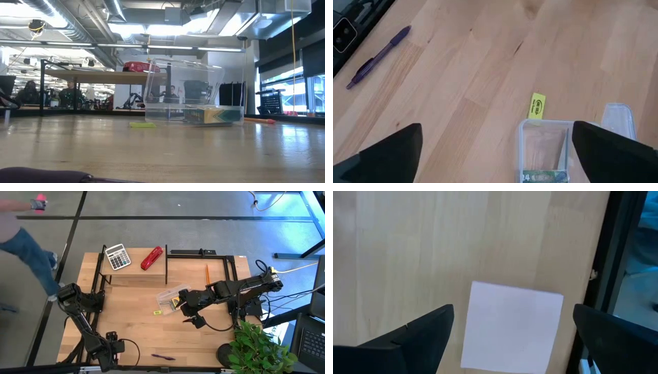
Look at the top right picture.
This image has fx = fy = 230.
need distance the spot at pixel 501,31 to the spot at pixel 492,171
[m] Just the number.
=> 0.236
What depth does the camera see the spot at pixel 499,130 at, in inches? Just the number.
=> 13.8
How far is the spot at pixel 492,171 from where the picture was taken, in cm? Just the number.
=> 32.8
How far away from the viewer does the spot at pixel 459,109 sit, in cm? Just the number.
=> 34.9
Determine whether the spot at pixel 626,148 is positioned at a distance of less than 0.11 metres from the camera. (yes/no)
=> yes
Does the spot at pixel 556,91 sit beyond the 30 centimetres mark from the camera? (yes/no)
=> yes
